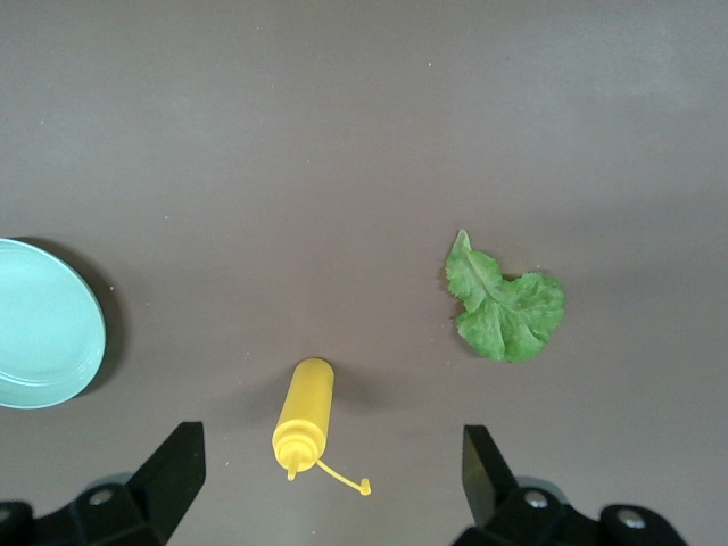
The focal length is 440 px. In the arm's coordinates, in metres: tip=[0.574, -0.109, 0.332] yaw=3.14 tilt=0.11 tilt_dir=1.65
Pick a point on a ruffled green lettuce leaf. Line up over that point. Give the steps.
Ruffled green lettuce leaf: at (506, 313)
Going straight down, the gripper lands at: (351, 261)
Offset right in the picture ≈ 0.172 m
Offset up in the picture ≈ -0.059 m
Picture right, in the arm's axes = (cos(yaw), sin(yaw)) = (cos(3.14), sin(3.14)) = (-1.000, 0.002)
Picture up, in the arm's axes = (-sin(yaw), cos(yaw)) = (-0.002, -1.000)
Move = offset right × picture right + offset up × picture up = 0.172 × (-1.000, 0.002) + (-0.059) × (-0.002, -1.000) = (-0.172, 0.059) m
New position = tip + move = (0.574, -0.109) + (-0.172, 0.059) = (0.402, -0.050) m
Length of the move = √((-0.172)² + 0.059²) = 0.182 m
Lined up before the move (within 0.02 m)? 0.182 ≥ 0.02, so no
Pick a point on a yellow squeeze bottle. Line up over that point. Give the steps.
Yellow squeeze bottle: at (305, 415)
Going straight down, the gripper lands at: (351, 261)
Offset right in the picture ≈ -0.042 m
Offset up in the picture ≈ -0.118 m
Picture right, in the arm's axes = (cos(yaw), sin(yaw)) = (cos(3.14), sin(3.14)) = (-1.000, 0.002)
Picture up, in the arm's axes = (-sin(yaw), cos(yaw)) = (-0.002, -1.000)
Move = offset right × picture right + offset up × picture up = -0.042 × (-1.000, 0.002) + (-0.118) × (-0.002, -1.000) = (0.042, 0.118) m
New position = tip + move = (0.574, -0.109) + (0.042, 0.118) = (0.616, 0.009) m
Length of the move = √(0.042² + 0.118²) = 0.125 m
Lined up before the move (within 0.02 m)? 0.125 ≥ 0.02, so no
